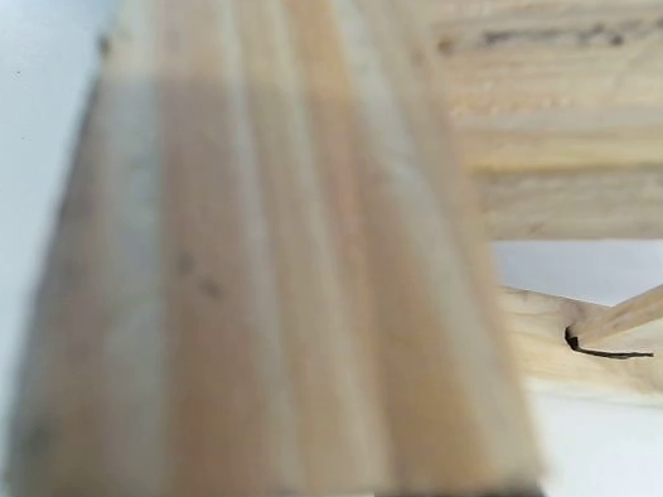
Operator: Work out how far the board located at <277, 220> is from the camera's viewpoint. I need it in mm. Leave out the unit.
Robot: 55
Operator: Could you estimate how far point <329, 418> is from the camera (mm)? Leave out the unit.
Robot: 51
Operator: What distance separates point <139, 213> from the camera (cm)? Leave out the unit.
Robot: 6.5
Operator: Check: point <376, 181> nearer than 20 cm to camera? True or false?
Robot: True
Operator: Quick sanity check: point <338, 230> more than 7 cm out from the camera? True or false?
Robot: False
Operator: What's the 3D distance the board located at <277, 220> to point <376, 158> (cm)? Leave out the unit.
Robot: 2.8
